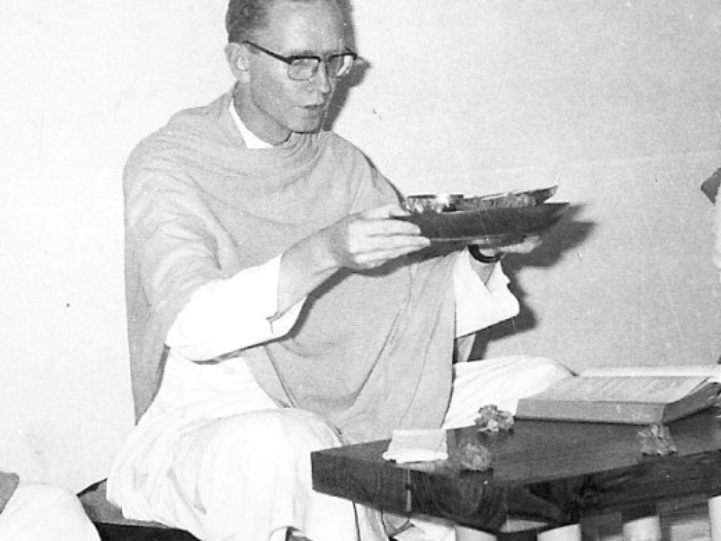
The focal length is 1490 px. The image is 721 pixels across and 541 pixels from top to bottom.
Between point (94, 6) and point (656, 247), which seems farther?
point (656, 247)

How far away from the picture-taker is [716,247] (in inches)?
213

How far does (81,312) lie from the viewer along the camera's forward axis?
5.06 metres

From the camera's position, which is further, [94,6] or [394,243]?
[94,6]

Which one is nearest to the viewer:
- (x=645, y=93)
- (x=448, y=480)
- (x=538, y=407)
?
(x=448, y=480)

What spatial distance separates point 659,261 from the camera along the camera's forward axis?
6457 mm

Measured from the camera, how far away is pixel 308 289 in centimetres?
427

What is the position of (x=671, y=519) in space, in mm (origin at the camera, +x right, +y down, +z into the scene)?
(1073, 859, 5155)

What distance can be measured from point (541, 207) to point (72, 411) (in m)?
1.84

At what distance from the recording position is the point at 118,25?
5036 millimetres

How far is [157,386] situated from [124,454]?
0.78ft

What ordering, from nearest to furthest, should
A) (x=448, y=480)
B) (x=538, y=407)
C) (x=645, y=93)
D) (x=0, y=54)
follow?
(x=448, y=480) → (x=538, y=407) → (x=0, y=54) → (x=645, y=93)

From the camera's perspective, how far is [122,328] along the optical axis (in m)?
5.15

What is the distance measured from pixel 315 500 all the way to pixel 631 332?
2635mm

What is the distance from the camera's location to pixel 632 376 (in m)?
4.13

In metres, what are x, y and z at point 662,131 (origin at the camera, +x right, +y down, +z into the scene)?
(1.28, -0.59, 6.43)

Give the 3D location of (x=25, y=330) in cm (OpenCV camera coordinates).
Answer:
(-112, 20, 495)

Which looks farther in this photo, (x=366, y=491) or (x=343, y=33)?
(x=343, y=33)

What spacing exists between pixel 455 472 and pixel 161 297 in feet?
4.52

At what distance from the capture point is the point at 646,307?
253 inches

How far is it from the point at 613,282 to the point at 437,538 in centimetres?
219

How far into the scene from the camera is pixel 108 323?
5120mm

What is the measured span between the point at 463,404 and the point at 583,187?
1823 mm
